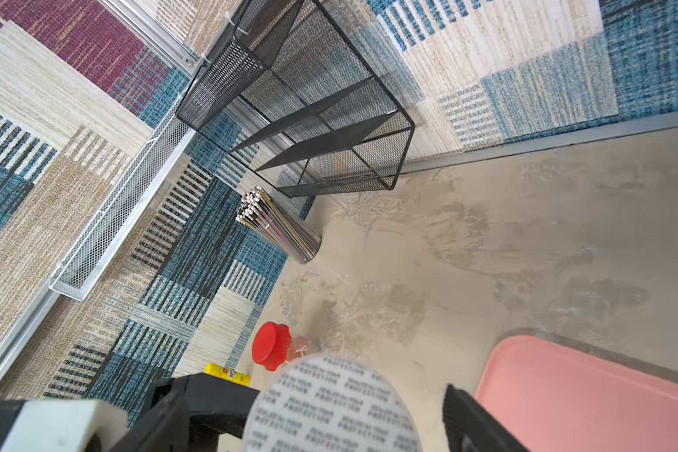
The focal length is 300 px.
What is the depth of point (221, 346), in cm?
76.7
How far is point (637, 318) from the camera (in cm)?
27.2
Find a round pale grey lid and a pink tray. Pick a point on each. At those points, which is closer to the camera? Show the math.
Round pale grey lid: pixel (332, 451), depth ≈ 7.9 cm
Pink tray: pixel (625, 433), depth ≈ 24.3 cm
Comparison: 7.9 < 24.3
Closer: round pale grey lid
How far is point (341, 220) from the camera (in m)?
0.69
